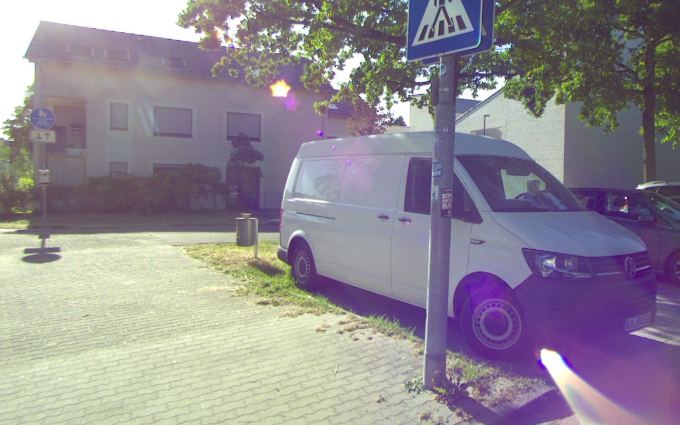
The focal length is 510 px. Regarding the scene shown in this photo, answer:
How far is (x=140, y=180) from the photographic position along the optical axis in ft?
79.0

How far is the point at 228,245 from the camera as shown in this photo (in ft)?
35.8

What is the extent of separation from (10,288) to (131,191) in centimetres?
1856

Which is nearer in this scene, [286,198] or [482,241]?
[482,241]

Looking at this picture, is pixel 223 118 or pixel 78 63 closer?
pixel 78 63

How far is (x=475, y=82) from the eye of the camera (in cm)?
1695

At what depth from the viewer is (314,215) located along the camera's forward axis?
710 cm

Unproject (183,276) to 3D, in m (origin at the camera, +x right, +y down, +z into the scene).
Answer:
(-2.23, 0.88, 7.60)

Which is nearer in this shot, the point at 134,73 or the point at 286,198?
the point at 286,198

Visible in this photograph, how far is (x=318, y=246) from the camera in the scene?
274 inches

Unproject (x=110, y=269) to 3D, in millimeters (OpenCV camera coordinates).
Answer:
(-3550, 833, 8291)

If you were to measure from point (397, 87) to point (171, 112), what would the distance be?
15.3 m

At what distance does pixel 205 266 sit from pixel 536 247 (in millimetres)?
5669

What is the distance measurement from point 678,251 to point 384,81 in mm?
10377

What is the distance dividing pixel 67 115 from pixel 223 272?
2438cm

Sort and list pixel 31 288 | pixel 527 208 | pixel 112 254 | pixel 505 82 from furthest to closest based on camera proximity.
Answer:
pixel 505 82 → pixel 112 254 → pixel 31 288 → pixel 527 208

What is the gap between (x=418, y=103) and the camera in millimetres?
17961

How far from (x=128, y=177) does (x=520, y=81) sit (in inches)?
692

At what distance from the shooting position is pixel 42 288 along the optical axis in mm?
6834

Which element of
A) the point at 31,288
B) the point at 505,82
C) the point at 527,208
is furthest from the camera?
the point at 505,82

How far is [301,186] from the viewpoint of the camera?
754 cm

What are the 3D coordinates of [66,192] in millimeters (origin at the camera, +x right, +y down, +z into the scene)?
(-12065, -867, 23638)

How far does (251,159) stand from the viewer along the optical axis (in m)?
26.6
